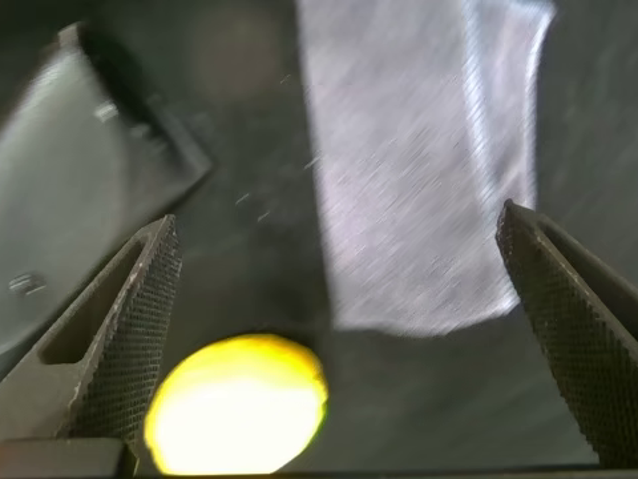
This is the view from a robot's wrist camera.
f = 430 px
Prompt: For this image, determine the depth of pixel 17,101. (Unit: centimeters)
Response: Around 14 cm

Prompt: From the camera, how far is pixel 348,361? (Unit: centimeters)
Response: Around 24 cm

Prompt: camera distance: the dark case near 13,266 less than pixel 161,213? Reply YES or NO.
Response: YES

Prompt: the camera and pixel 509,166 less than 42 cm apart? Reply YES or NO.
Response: YES

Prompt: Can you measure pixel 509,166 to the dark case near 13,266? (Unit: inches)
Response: Around 8 in

